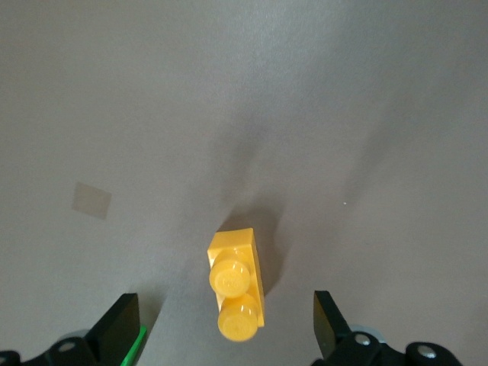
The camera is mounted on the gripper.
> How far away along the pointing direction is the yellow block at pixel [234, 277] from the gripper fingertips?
2.2cm
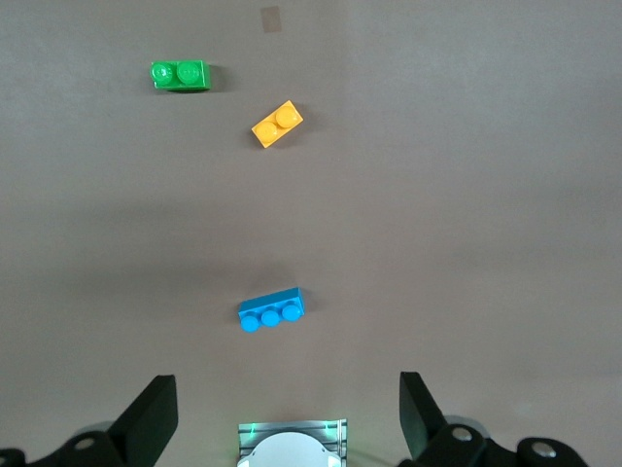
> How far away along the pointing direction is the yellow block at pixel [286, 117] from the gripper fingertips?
32.6cm
